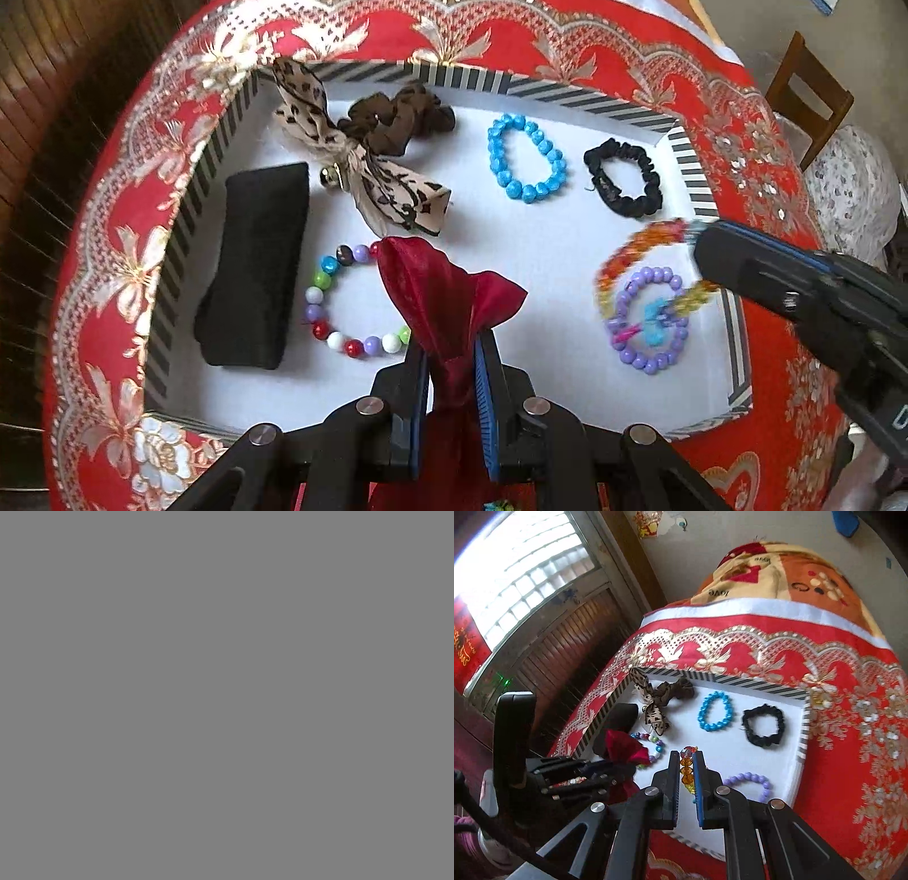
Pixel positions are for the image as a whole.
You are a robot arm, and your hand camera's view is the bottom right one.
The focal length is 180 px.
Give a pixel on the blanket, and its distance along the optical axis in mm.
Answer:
[780, 579], 300 mm

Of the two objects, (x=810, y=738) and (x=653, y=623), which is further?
(x=653, y=623)

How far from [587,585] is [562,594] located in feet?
0.352

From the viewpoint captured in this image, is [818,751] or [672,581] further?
[672,581]

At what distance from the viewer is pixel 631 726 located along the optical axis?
302 millimetres

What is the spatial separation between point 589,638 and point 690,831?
63.6 cm

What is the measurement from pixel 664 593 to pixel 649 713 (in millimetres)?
722

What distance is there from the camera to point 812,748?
0.185 meters

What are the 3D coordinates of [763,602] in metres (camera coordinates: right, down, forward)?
(0.176, -0.240, 0.297)

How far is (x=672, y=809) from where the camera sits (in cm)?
6.8

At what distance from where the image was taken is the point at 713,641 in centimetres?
33.8

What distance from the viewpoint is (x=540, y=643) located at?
0.368 m

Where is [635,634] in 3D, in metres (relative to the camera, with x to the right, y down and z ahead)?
(-0.144, -0.238, 0.489)

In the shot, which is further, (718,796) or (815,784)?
(815,784)

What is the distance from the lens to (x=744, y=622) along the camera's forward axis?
0.316 metres

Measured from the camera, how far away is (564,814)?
8.7 centimetres

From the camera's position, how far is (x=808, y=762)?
0.582 feet

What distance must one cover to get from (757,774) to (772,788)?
1.09 inches
